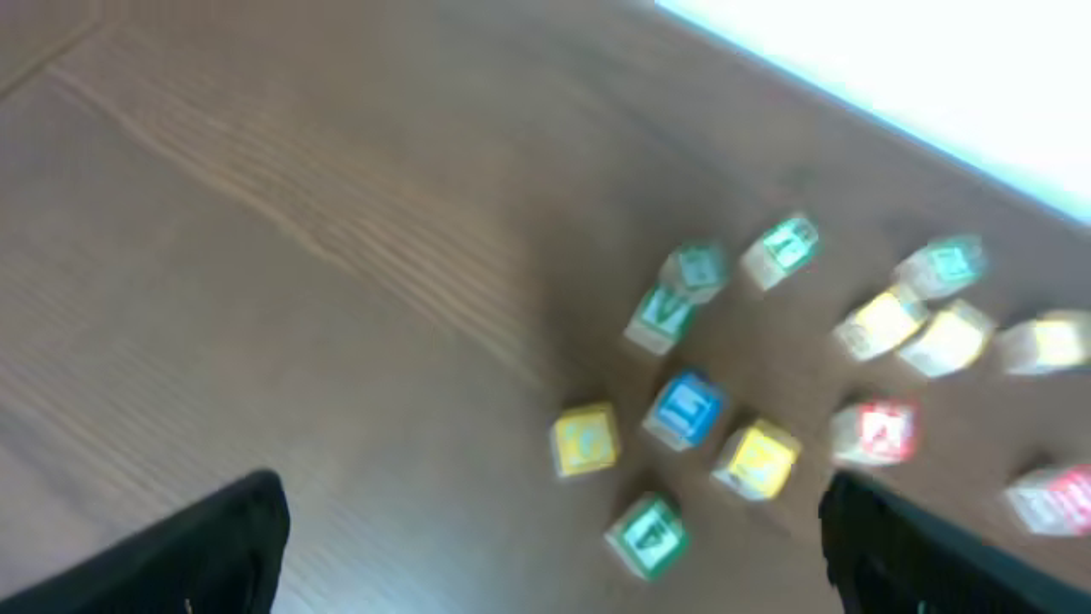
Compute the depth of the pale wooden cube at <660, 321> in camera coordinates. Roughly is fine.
Roughly 35 cm
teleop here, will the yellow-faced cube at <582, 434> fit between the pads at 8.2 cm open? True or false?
True
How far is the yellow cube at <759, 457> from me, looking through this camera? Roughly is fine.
Roughly 32 cm
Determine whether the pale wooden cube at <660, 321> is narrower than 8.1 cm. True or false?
True
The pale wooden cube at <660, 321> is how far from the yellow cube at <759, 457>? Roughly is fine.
Roughly 10 cm
